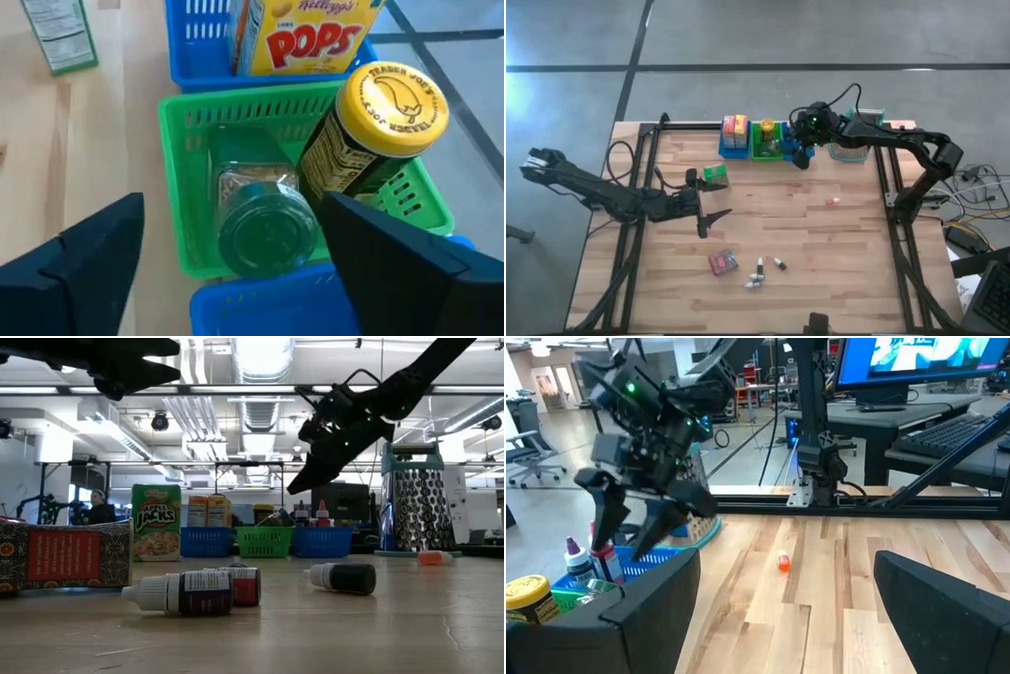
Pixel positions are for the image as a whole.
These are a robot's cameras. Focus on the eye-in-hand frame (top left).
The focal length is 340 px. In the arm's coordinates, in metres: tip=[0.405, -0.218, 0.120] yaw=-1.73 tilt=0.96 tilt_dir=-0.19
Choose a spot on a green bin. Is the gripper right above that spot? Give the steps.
Green bin: pixel (189, 164)
Where the gripper would land: (227, 259)
Gap right in the image: about -0.021 m
Gap up in the image: about 0.091 m
Image right, in the arm's axes = (cos(yaw), sin(yaw)) = (cos(-1.73), sin(-1.73)) = (-0.159, -0.987)
Image up, in the arm's axes = (-sin(yaw), cos(yaw)) = (0.987, -0.159)
Move = gap right * image right + gap up * image up = -0.021 * (-0.159, -0.987) + 0.091 * (0.987, -0.159) = (0.093, 0.006) m
New position = tip + move = (0.405, -0.218) + (0.093, 0.006) = (0.498, -0.212) m
Distance to move = sqrt(0.093^2 + 0.006^2) = 0.093 m
Lined up (within 0.02 m)? 0.093 >= 0.02, so no
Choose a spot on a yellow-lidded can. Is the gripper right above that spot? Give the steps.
Yellow-lidded can: pixel (379, 131)
Where the gripper would land: (227, 259)
Gap right in the image: about 0.065 m
Gap up in the image: about 0.046 m
Image right, in the arm's axes = (cos(yaw), sin(yaw)) = (cos(-1.73), sin(-1.73)) = (-0.159, -0.987)
Image up, in the arm's axes = (-sin(yaw), cos(yaw)) = (0.987, -0.159)
Move = gap right * image right + gap up * image up = 0.065 * (-0.159, -0.987) + 0.046 * (0.987, -0.159) = (0.035, -0.071) m
New position = tip + move = (0.405, -0.218) + (0.035, -0.071) = (0.440, -0.289) m
Distance to move = sqrt(0.035^2 + (-0.071)^2) = 0.079 m
Lined up (within 0.02 m)? 0.079 >= 0.02, so no
